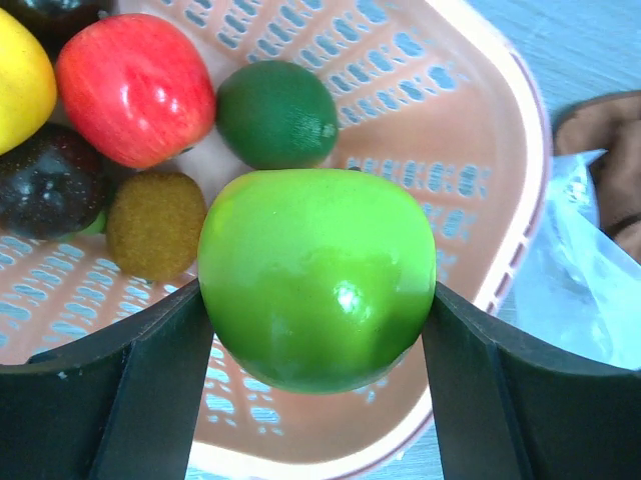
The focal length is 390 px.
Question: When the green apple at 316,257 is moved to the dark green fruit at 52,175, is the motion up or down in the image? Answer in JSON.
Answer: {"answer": "up"}

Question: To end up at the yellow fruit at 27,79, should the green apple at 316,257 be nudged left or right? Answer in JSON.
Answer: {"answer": "left"}

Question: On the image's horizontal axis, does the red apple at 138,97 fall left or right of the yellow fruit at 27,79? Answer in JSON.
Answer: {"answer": "right"}

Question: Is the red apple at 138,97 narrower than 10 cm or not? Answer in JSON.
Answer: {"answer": true}

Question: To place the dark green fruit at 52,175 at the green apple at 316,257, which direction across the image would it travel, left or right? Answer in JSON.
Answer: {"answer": "right"}

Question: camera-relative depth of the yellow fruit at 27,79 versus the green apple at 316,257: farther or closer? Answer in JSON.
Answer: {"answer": "farther"}

